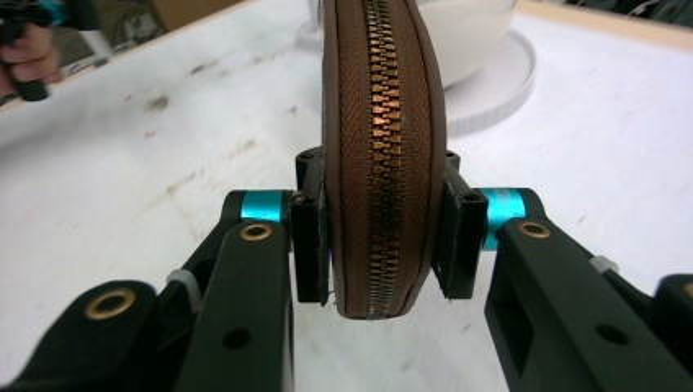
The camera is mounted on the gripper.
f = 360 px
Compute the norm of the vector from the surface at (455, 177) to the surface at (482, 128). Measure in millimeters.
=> They're about 166 millimeters apart.
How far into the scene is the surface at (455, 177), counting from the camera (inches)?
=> Roughly 3.8 inches.
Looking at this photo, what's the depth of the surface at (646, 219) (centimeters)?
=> Roughly 17.9 centimeters from the viewpoint.
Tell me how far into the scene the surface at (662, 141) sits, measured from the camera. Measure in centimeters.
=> About 21.0 centimeters.
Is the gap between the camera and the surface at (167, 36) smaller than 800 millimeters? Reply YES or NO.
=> YES
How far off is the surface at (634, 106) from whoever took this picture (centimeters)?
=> Approximately 23.3 centimeters.
